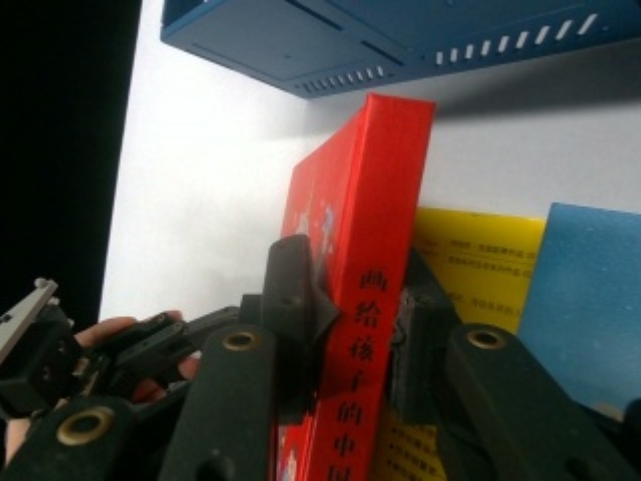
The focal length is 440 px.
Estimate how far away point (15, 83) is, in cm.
105.0
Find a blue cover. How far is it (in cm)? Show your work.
Pixel: (623, 327)
Edge pixels: (621, 412), (624, 213)
Apparent size = sqrt((624 - 621)**2 + (412 - 213)**2) = 199 px
Real size ~ 4.4 cm
Depth = focal length * real size / apparent size = 440 * 4.4 / 199 = 9.7 cm
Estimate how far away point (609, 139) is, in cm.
13.4
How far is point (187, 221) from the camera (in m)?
0.369
